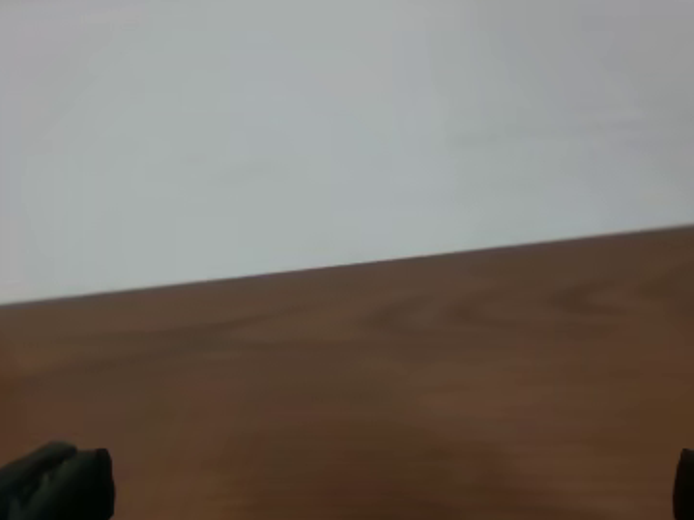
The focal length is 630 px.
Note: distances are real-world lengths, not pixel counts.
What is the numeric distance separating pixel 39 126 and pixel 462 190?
0.443 metres

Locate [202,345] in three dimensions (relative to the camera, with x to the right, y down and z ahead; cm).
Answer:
(-15.3, 9.0, 68.4)

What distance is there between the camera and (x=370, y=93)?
2.056 feet

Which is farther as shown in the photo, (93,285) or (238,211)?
(93,285)

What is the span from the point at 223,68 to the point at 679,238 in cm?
52.6

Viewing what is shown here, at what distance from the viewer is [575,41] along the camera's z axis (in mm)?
588

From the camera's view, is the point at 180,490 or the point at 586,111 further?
the point at 586,111

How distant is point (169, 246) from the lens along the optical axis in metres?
0.743

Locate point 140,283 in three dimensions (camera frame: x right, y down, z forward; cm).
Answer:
(-24.7, 2.8, 77.7)

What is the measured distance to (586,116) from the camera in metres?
0.633

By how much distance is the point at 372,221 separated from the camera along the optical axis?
716mm

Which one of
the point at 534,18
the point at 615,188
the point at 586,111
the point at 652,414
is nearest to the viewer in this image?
the point at 652,414

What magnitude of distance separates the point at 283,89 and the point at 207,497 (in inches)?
15.02

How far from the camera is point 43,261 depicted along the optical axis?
0.759 m

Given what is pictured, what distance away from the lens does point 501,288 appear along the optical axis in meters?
0.671

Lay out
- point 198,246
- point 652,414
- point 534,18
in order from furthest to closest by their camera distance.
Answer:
point 198,246
point 534,18
point 652,414

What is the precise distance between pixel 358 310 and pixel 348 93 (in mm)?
227

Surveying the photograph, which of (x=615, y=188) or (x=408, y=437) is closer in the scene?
(x=408, y=437)

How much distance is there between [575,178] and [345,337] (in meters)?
0.306

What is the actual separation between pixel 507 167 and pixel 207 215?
336 millimetres

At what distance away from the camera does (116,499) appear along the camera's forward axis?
0.546 meters

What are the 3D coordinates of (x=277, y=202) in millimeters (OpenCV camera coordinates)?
(-75, -64, 703)

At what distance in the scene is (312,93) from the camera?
0.629 m
